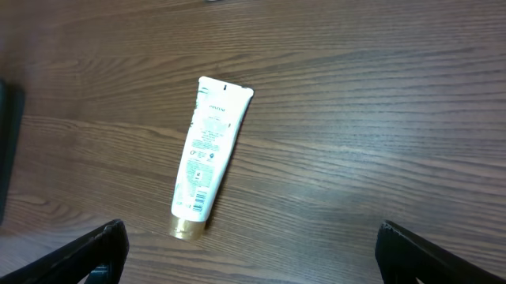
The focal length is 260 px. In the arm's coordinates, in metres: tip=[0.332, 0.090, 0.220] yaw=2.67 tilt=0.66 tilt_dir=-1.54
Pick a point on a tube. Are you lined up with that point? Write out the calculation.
Tube: at (224, 99)
Where the gripper would land, going straight down: (318, 194)
Gap right in the picture: about -0.119 m
Gap up in the picture: about 0.125 m
Picture right, in the arm's axes = (cos(yaw), sin(yaw)) = (cos(2.67), sin(2.67)) = (-0.891, 0.454)
Picture up, in the arm's axes = (-sin(yaw), cos(yaw)) = (-0.454, -0.891)
Move = gap right * picture right + gap up * picture up = -0.119 * (-0.891, 0.454) + 0.125 * (-0.454, -0.891) = (0.049, -0.165) m
Goal = tip + move = (0.332, 0.090) + (0.049, -0.165) = (0.381, -0.075) m
Length of the move = sqrt(0.049^2 + (-0.165)^2) = 0.172 m
Lined up (within 0.02 m)? 0.172 >= 0.02, so no
